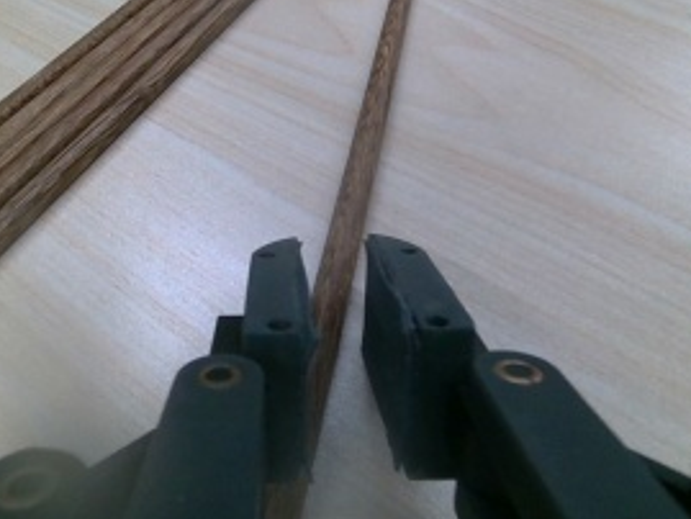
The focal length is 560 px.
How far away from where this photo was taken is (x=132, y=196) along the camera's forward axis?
0.418 feet

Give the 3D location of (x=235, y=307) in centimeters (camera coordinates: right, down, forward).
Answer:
(-2.3, 1.0, 11.6)

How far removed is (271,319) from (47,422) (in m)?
0.061

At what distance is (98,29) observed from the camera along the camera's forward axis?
14.8 centimetres

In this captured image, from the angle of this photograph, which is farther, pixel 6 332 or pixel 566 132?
pixel 566 132

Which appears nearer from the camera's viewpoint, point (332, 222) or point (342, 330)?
point (342, 330)

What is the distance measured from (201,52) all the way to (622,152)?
0.110 m

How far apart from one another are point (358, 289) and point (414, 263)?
0.053ft

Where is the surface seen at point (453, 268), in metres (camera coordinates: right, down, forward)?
(0.022, 0.002, 0.122)

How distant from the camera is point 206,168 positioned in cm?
13.2

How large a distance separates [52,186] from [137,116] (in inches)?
1.12

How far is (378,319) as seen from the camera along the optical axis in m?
0.087

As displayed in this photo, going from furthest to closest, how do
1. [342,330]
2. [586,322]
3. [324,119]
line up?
[324,119]
[586,322]
[342,330]

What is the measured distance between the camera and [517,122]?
5.57 inches

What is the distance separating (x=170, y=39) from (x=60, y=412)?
0.100m

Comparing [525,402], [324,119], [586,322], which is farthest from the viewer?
[324,119]

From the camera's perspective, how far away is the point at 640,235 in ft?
0.418

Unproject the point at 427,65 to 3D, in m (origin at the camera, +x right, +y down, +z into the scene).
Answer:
(0.021, -0.051, 0.150)

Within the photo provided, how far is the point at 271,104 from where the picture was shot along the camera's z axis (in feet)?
0.466

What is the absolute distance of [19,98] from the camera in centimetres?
13.5

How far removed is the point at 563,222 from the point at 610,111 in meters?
0.036

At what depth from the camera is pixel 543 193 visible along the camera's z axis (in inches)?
5.18

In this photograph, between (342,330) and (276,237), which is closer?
(342,330)
